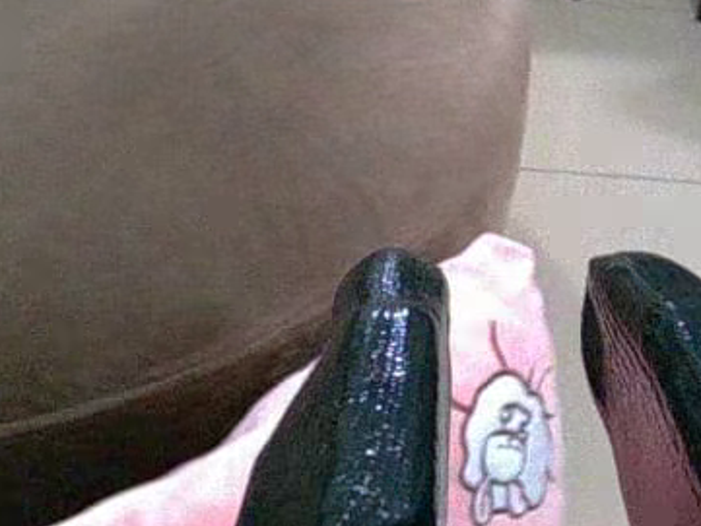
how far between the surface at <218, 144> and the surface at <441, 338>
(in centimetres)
38.6 centimetres
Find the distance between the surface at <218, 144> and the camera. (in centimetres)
45.0 centimetres
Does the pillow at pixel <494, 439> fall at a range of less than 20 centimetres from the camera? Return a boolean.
False
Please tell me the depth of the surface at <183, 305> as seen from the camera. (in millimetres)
390 millimetres
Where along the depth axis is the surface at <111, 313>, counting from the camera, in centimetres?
38.9 centimetres
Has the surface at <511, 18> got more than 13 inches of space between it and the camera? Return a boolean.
True
